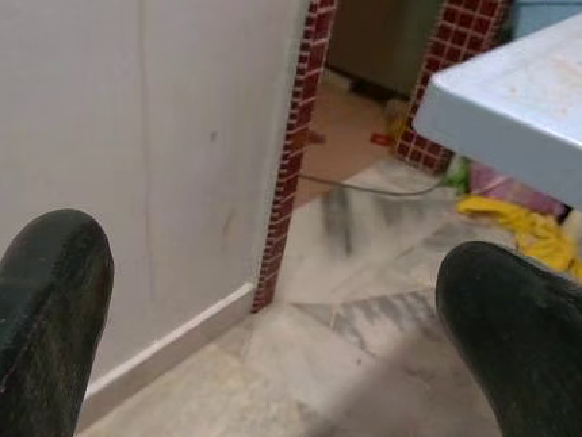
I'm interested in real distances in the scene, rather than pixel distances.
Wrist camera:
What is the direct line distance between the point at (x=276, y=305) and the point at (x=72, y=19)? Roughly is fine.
0.80 meters
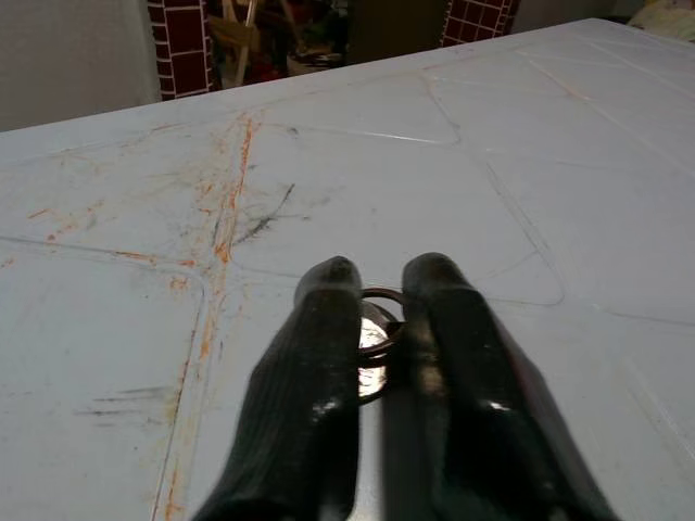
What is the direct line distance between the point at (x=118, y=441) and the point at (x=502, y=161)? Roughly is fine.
0.20 meters
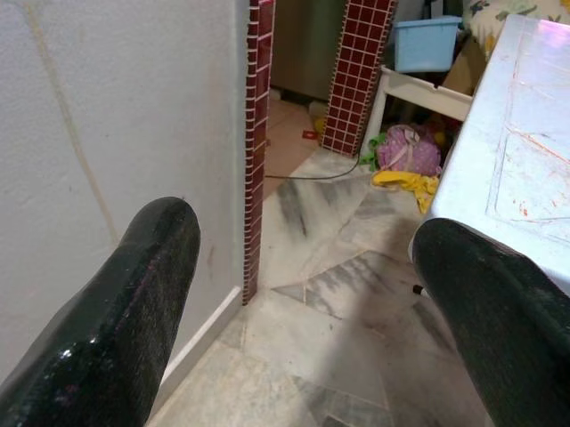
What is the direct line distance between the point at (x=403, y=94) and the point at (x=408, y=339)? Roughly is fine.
0.93 meters
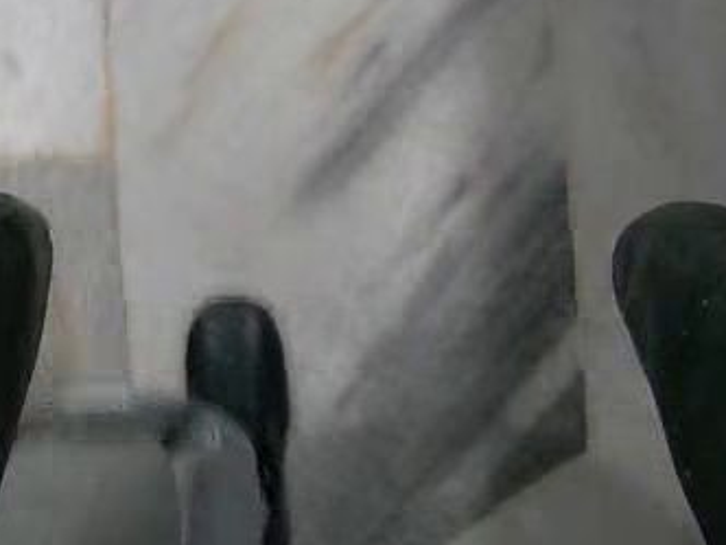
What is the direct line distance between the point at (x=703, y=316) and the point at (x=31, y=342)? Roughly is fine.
0.07 meters
